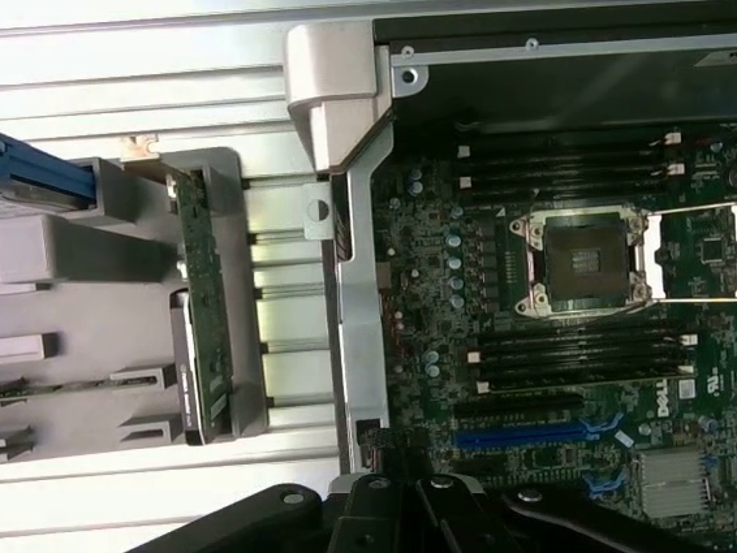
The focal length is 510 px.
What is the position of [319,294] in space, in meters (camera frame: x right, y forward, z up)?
(-0.035, 0.372, -0.013)

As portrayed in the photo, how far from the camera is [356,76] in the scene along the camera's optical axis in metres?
0.203

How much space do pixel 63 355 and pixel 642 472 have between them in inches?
16.38

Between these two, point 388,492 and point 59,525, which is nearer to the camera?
point 388,492

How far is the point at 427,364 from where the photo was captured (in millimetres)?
350

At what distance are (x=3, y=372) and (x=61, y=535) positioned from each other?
127mm

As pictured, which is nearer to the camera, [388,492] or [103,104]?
[388,492]

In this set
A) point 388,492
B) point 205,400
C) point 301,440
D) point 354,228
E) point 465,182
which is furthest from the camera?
point 301,440

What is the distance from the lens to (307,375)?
1.217 ft

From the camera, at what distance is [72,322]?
365mm

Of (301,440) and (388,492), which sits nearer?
(388,492)

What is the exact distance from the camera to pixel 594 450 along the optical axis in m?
0.352

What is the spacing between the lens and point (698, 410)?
1.158ft

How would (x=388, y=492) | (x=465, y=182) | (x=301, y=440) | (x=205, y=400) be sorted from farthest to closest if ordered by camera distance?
(x=301, y=440)
(x=465, y=182)
(x=205, y=400)
(x=388, y=492)

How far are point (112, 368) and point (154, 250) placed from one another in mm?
91

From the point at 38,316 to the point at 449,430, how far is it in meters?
0.301

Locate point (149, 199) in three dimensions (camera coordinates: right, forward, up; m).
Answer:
(-0.155, 0.366, 0.054)

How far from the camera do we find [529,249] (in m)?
0.348

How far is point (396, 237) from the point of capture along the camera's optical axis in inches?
13.85

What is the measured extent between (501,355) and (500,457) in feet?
0.236

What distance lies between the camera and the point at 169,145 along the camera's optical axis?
0.373 meters

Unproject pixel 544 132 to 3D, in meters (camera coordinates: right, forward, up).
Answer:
(0.121, 0.350, 0.099)

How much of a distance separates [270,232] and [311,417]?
13.7 cm
